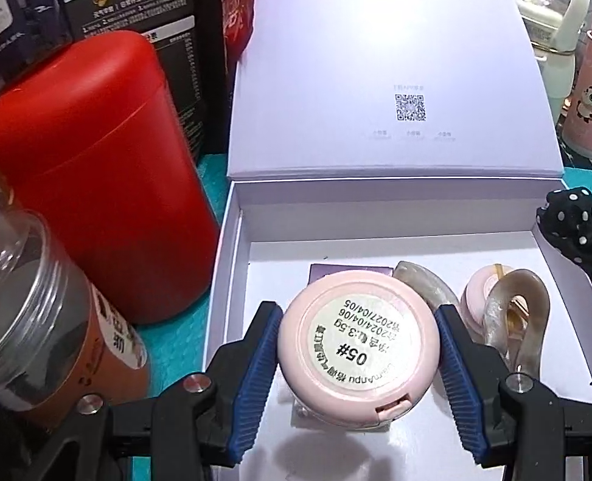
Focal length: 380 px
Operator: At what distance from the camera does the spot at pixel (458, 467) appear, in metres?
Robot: 0.154 metres.
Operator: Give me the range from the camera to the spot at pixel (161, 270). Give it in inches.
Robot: 7.7 inches.
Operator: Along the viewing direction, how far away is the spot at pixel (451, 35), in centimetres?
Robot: 22.1 centimetres.
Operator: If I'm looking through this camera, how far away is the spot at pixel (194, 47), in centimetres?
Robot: 23.2 centimetres.
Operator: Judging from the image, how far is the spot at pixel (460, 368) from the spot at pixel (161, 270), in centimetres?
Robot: 16.1 centimetres.
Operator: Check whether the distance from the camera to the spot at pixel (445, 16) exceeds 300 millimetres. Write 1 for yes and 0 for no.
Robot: 0
